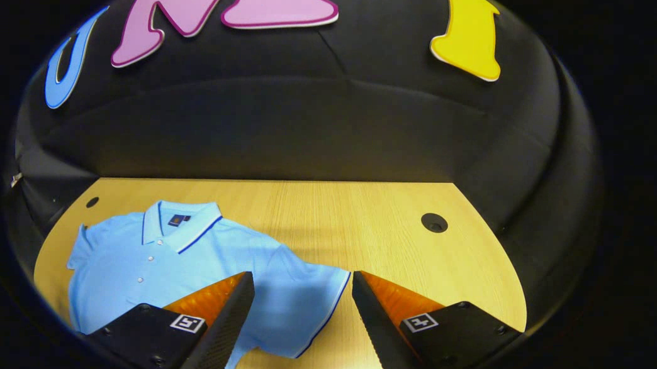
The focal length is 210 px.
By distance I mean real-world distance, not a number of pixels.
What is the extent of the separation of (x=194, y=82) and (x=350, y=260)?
0.36 m

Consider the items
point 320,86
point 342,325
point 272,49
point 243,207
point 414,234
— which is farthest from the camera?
point 243,207

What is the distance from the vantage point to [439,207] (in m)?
0.35

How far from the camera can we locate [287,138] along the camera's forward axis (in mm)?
319

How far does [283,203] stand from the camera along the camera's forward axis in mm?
348

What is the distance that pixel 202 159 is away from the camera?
1.099 feet

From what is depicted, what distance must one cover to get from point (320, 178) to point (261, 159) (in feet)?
0.40

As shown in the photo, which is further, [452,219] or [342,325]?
[452,219]

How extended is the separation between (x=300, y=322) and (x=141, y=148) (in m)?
0.46

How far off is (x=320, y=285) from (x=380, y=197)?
219 mm

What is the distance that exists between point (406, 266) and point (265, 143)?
1.007 feet

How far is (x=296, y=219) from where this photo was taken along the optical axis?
0.32 m

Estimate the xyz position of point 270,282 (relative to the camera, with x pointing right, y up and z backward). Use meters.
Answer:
(-0.068, -0.140, -0.218)

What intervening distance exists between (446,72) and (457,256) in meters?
0.32

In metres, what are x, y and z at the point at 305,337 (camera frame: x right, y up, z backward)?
(-0.017, -0.188, -0.157)

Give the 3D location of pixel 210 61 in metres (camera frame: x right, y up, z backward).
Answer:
(-0.153, 0.195, -0.192)

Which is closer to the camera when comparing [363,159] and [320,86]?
[320,86]

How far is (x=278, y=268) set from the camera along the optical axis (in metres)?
0.24

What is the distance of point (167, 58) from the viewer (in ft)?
0.53

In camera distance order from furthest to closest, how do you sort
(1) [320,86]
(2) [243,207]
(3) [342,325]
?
(2) [243,207] > (1) [320,86] > (3) [342,325]

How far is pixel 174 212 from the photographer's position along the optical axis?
30.4 centimetres

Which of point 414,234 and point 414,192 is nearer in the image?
point 414,234

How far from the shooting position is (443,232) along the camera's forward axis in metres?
0.29
